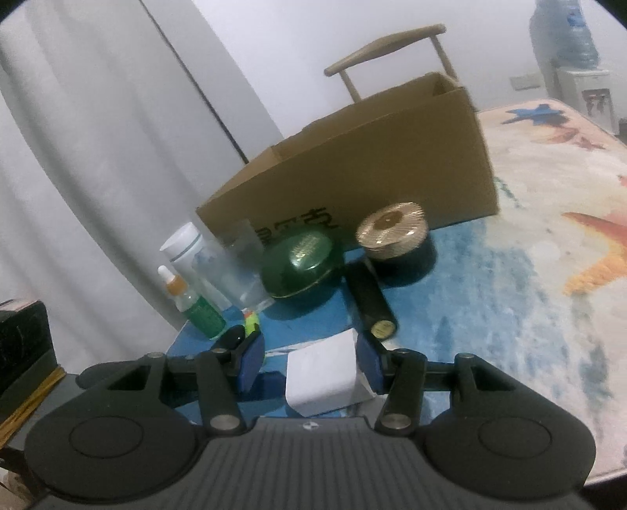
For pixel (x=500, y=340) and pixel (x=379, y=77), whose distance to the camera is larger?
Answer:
pixel (x=379, y=77)
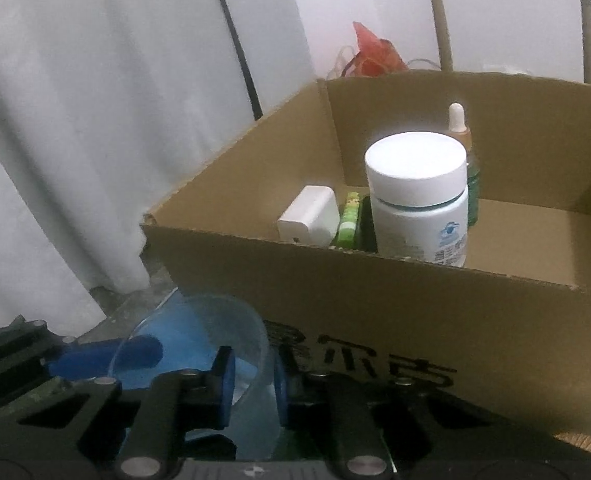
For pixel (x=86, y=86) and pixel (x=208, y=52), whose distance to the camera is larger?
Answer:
pixel (x=208, y=52)
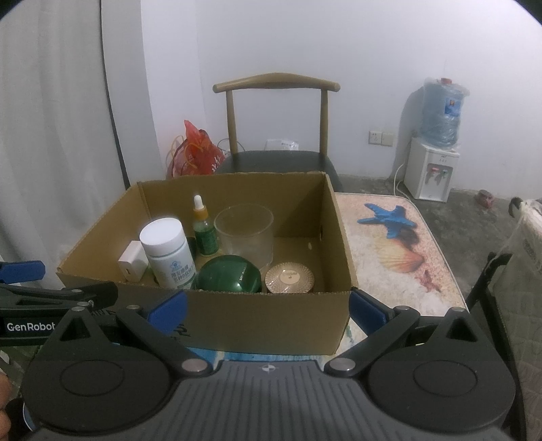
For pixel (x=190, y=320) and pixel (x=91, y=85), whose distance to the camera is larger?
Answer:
pixel (x=91, y=85)
